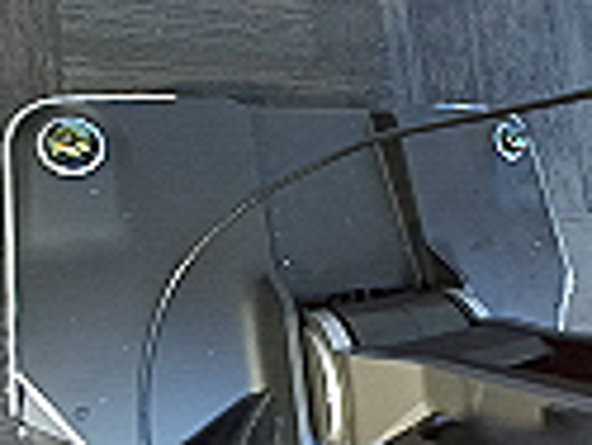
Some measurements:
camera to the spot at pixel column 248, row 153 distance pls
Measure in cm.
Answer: The spot at pixel column 248, row 153 sits about 45.7 cm away.
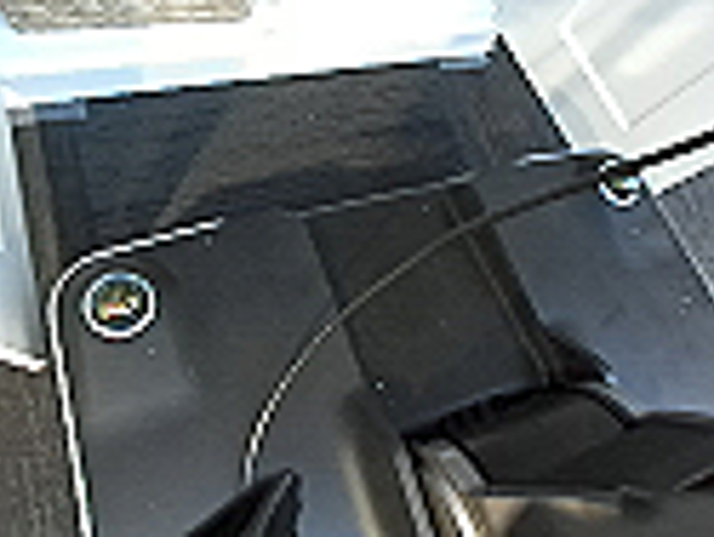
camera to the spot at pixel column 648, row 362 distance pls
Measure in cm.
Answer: The spot at pixel column 648, row 362 sits about 51.0 cm away.
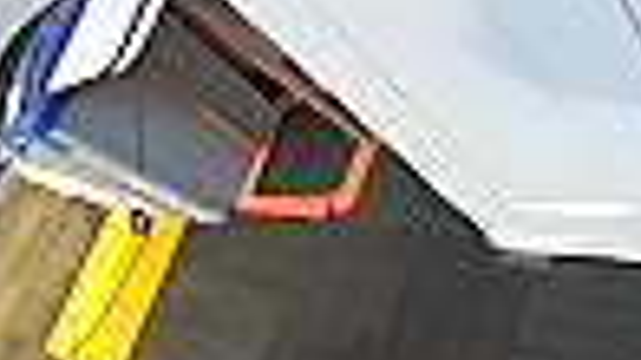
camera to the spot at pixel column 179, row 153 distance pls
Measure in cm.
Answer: The spot at pixel column 179, row 153 sits about 154.5 cm away.
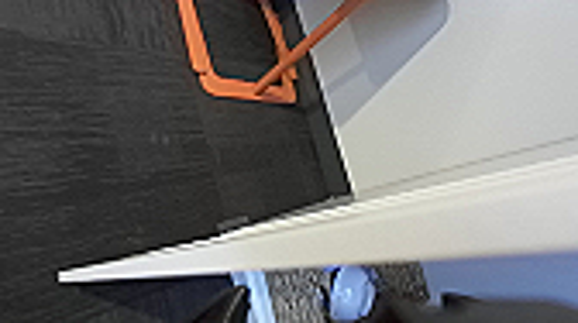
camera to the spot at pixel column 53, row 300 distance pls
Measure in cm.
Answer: The spot at pixel column 53, row 300 sits about 55.5 cm away.
